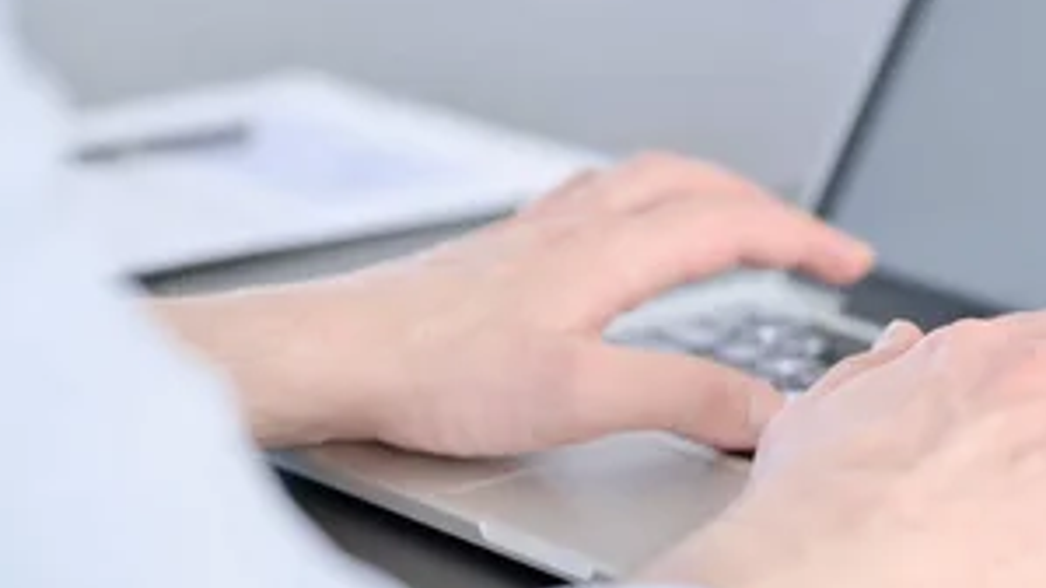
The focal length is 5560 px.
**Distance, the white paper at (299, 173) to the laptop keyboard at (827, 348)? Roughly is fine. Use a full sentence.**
Taking depth into account, the white paper at (299, 173) and the laptop keyboard at (827, 348) are 1 foot apart.

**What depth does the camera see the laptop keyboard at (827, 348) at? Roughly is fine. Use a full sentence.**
The laptop keyboard at (827, 348) lies at roughly 5 feet from the camera.

